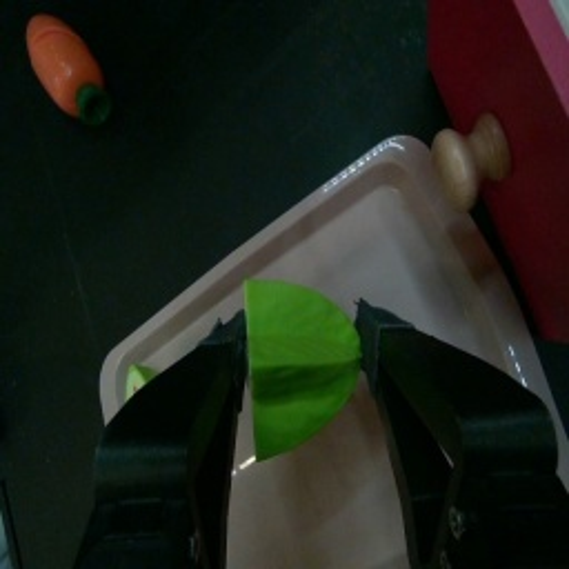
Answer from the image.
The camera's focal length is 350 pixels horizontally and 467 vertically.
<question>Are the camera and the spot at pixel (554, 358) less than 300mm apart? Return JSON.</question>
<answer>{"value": true}</answer>
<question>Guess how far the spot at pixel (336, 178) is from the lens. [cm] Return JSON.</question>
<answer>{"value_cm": 17.0}</answer>
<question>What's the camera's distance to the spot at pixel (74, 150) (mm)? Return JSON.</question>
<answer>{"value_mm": 239}</answer>
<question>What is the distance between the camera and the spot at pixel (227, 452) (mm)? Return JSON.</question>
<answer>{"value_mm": 111}</answer>
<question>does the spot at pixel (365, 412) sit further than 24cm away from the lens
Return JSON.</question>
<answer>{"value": false}</answer>
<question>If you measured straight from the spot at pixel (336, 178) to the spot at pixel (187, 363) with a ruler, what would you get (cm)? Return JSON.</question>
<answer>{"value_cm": 10.3}</answer>
